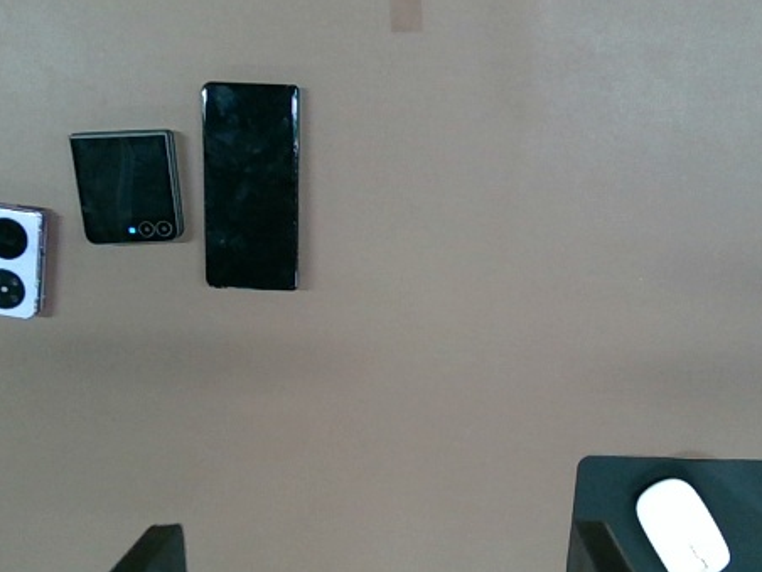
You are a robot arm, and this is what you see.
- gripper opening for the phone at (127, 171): 3.0 inches
